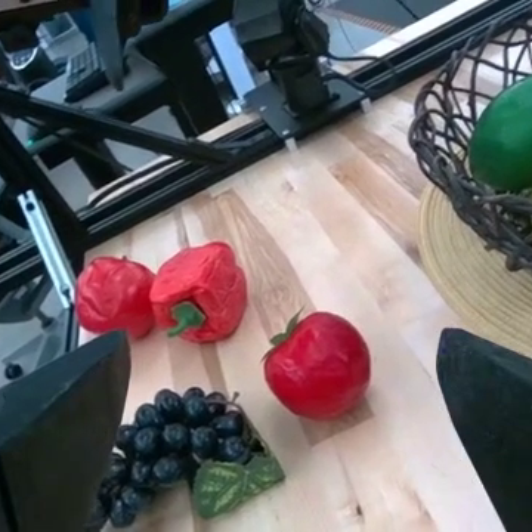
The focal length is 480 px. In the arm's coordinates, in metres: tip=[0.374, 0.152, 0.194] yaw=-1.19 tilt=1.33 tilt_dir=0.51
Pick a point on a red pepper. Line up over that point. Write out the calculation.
Red pepper: pixel (198, 290)
Going straight down, the gripper lands: below the picture
Offset right in the picture ~ -0.112 m
Offset up in the picture ~ 0.220 m
Picture right, in the arm's axes = (cos(yaw), sin(yaw)) = (cos(-1.19), sin(-1.19)) = (0.372, -0.928)
Picture up, in the arm's axes = (-sin(yaw), cos(yaw)) = (0.928, 0.372)
Move = offset right * picture right + offset up * picture up = -0.112 * (0.372, -0.928) + 0.220 * (0.928, 0.372) = (0.162, 0.186) m
Goal = tip + move = (0.374, 0.152) + (0.162, 0.186) = (0.536, 0.338) m
Distance to move = sqrt(0.162**2 + 0.186**2) = 0.247 m
Lined up before moving (within 0.02 m)? 0.247 >= 0.02, so no
